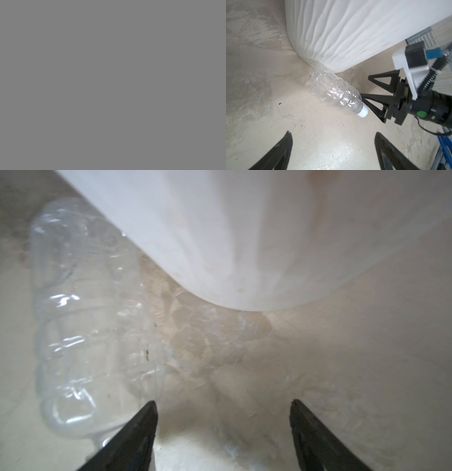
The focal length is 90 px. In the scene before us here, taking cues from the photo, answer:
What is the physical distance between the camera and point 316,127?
0.213m

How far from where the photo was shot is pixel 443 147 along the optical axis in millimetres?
477

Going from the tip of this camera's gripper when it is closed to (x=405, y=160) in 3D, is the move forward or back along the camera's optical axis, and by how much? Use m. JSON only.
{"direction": "back", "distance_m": 0.030}

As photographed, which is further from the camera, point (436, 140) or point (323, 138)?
point (436, 140)

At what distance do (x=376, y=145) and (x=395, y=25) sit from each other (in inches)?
4.48

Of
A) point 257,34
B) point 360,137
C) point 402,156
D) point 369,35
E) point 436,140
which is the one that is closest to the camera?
point 402,156

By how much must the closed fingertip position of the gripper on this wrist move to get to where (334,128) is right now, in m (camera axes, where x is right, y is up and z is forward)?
(-0.005, -0.050, 0.139)

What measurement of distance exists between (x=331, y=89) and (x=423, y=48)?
16.1cm

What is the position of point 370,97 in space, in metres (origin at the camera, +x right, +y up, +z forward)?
(0.072, -0.028, 0.224)

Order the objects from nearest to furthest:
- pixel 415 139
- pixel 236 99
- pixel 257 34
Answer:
pixel 236 99 < pixel 257 34 < pixel 415 139

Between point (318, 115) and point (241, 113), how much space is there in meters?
0.136

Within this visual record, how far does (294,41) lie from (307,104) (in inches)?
5.20

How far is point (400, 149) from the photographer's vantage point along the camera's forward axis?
33.6 centimetres

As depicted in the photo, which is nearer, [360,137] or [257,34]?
[257,34]

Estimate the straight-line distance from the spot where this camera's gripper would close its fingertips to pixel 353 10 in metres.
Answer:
0.117

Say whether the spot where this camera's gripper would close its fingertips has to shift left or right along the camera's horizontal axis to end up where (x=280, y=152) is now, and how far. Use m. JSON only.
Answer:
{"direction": "left", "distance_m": 0.038}

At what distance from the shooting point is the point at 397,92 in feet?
0.666

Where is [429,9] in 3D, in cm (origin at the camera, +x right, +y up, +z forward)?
(7.5, 5.8, 8.2)

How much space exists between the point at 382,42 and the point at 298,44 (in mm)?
158

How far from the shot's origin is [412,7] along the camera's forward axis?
0.261ft

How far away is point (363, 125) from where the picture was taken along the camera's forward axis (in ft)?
0.919

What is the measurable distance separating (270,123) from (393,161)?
0.196 metres

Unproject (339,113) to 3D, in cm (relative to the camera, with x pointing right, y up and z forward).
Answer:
(-0.1, -6.9, 24.8)

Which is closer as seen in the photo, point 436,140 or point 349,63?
point 349,63

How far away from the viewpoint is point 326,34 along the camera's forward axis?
0.426ft

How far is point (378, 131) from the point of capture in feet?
0.993

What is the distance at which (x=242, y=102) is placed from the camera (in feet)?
0.517
